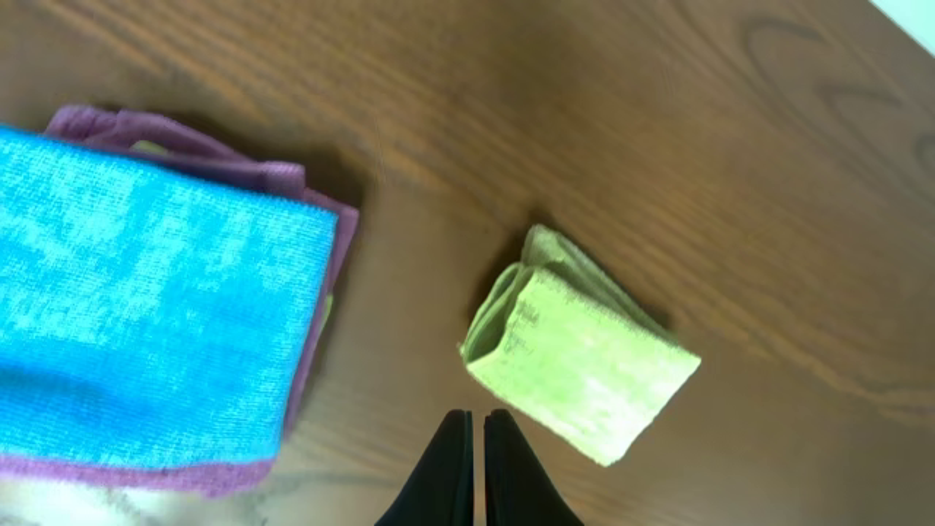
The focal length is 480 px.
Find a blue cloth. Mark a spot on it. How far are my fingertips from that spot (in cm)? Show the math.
Where the fingertips would meet: pixel (466, 431), depth ≈ 9.5 cm
Blue cloth: pixel (164, 263), depth ≈ 20.1 cm
Ahead = object depth − fingertip depth = 20.1 − 9.5 = 10.6 cm
Right of the fingertips ≈ -13.0 cm
Down from the fingertips ≈ -3.4 cm
Distance = √(ahead² + right² + down²) = √(10.6² + (-13.0)² + (-3.4)²) = 17.1 cm
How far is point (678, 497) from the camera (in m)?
0.39
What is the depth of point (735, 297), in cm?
39.5
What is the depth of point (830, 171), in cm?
42.4
